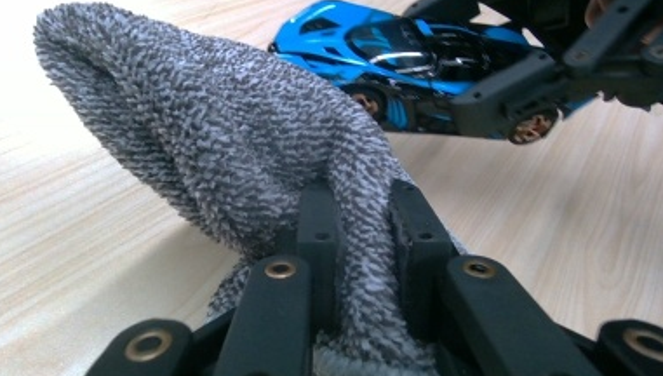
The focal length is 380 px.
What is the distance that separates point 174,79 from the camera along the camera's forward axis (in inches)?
3.82

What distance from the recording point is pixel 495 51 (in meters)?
0.169

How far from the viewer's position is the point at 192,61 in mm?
106

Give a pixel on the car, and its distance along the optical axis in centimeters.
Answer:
(406, 60), 15.6 centimeters

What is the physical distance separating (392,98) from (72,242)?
0.151 m

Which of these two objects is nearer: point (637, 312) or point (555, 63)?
point (555, 63)

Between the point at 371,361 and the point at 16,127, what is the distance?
218 millimetres

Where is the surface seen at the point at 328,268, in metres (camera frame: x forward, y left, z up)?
(0.076, 0.001, -0.016)

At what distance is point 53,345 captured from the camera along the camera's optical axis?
138mm

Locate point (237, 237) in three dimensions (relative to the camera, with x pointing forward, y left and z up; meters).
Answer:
(0.099, 0.025, -0.013)

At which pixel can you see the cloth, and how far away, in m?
(241, 143), 0.099 m

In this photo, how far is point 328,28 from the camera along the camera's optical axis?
0.541 ft

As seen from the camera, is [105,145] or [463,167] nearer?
[105,145]

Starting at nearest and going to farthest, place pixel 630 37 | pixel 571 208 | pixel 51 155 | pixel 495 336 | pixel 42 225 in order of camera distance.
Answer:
pixel 495 336 → pixel 630 37 → pixel 42 225 → pixel 51 155 → pixel 571 208

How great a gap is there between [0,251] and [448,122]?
0.196 meters

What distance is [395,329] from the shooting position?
0.075 m

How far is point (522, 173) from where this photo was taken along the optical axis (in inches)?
10.82

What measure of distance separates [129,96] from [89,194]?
4.07 inches

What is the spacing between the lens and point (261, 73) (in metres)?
0.113
